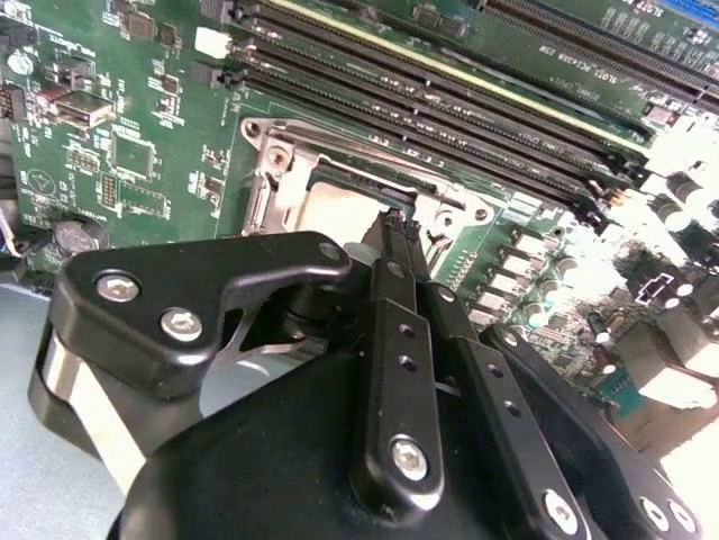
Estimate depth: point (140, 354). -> 6.6 cm.
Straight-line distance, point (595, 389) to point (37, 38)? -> 28.5 cm.
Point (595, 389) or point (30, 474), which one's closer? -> Point (30, 474).
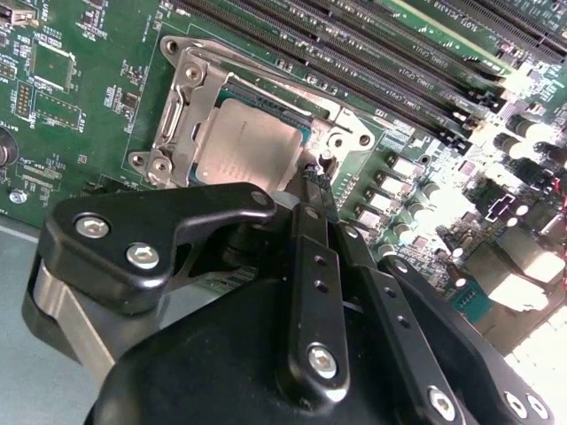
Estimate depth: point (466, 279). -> 19.1 cm.
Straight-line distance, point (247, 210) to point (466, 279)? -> 14.6 cm.
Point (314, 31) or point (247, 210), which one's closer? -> Point (247, 210).
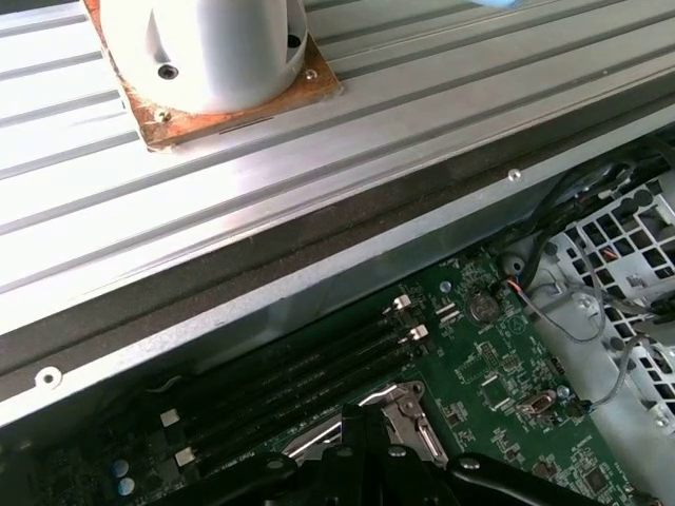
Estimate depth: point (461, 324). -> 27.3 cm.
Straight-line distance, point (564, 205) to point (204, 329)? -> 29.3 cm.
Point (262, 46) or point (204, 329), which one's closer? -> Point (204, 329).
